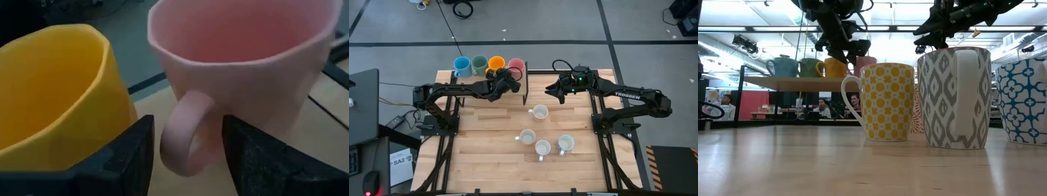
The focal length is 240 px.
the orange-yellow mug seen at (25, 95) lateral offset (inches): left 3.9
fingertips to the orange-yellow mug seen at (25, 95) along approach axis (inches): 1.5
